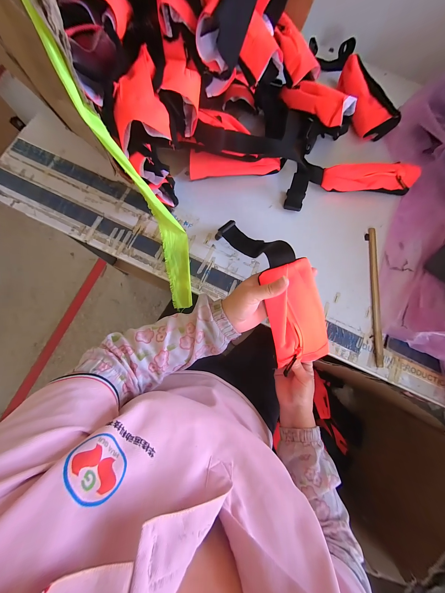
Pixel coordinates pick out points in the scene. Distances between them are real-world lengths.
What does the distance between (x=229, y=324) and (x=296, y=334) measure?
11.0 cm

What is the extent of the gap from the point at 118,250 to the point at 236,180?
0.348m

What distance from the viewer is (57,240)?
1204 mm

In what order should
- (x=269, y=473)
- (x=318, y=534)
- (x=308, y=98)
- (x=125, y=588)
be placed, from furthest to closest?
(x=308, y=98) > (x=269, y=473) > (x=318, y=534) > (x=125, y=588)

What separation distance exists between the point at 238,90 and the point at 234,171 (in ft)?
0.633

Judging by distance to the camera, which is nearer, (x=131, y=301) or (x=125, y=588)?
(x=125, y=588)

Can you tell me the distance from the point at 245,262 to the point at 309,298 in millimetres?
221

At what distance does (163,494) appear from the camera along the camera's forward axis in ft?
0.558

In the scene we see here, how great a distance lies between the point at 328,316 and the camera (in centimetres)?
47.5

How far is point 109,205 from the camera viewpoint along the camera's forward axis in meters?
0.495

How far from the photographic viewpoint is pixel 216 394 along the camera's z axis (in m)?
0.362

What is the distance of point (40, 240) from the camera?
1217mm

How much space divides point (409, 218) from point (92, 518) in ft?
2.504

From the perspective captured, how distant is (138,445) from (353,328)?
0.482 m

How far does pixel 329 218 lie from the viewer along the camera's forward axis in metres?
0.508

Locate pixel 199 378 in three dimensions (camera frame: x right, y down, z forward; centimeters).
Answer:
(-4.5, 16.4, 40.1)

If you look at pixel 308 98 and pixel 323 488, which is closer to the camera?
pixel 323 488

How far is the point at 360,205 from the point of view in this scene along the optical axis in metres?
0.512

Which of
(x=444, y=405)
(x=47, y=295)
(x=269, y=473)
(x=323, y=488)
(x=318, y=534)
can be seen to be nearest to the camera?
(x=318, y=534)

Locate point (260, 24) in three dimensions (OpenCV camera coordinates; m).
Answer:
(0.070, -0.502, 0.368)

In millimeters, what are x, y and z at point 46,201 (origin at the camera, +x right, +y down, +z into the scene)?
(-426, -230, 483)

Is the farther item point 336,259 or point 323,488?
point 336,259

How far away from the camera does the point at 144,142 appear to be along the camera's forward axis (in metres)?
0.345
